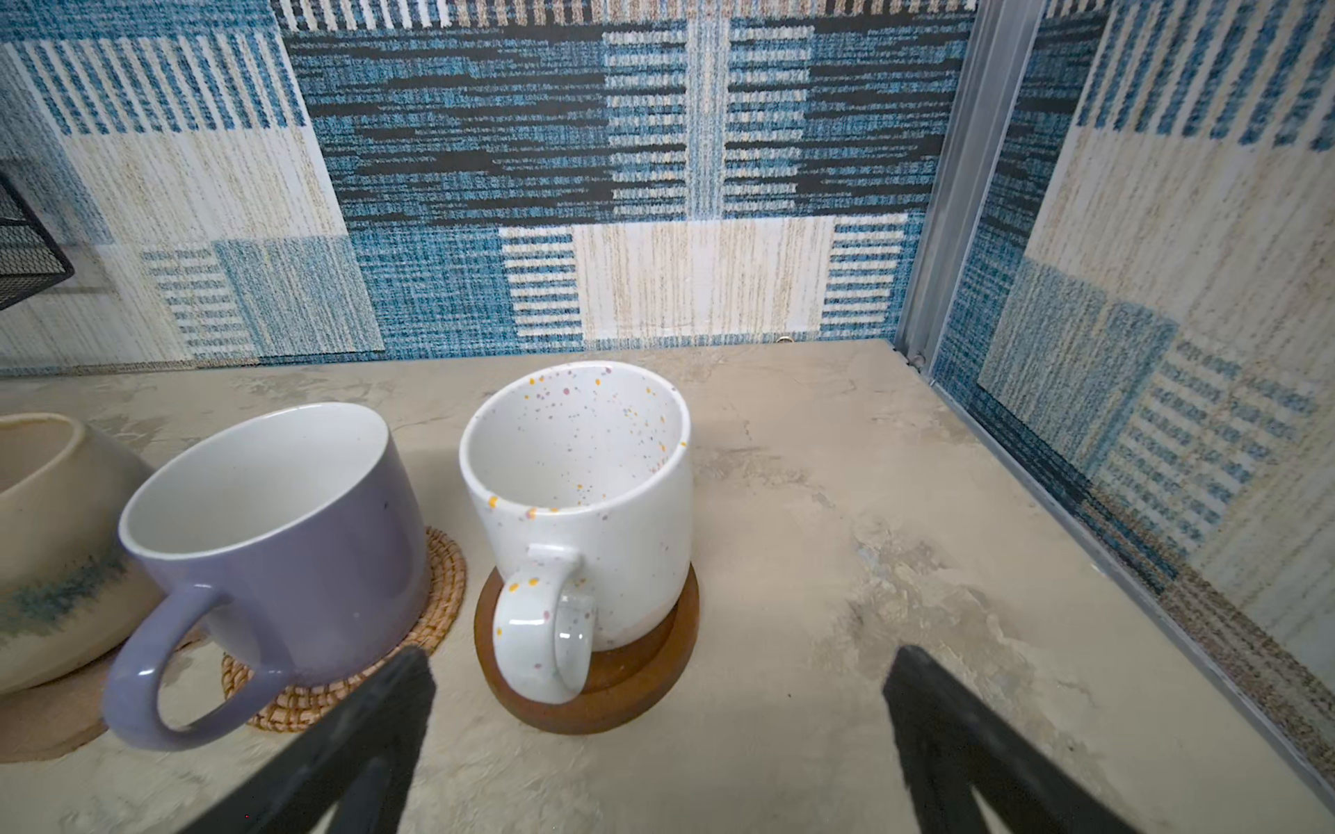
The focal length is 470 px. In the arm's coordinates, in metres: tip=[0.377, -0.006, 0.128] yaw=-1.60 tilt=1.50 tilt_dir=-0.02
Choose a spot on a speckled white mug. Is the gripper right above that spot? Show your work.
Speckled white mug: at (578, 491)
Going straight down, the gripper lands: below the picture
Error right in the picture ≈ -0.044 m
Error up in the picture ≈ 0.144 m
Picture right, in the arm's axes = (cos(yaw), sin(yaw)) = (cos(-1.60), sin(-1.60)) = (-0.029, -1.000)
Picture up, in the arm's axes = (-sin(yaw), cos(yaw)) = (1.000, -0.029)
Move = error right × picture right + error up × picture up = -0.044 × (-0.029, -1.000) + 0.144 × (1.000, -0.029) = (0.145, 0.040) m
Target = tip + move = (0.377, -0.006) + (0.145, 0.040) = (0.522, 0.034) m
Length of the move = √(0.145² + 0.040²) = 0.150 m
Lined up (within 0.02 m)? 0.150 ≥ 0.02, so no
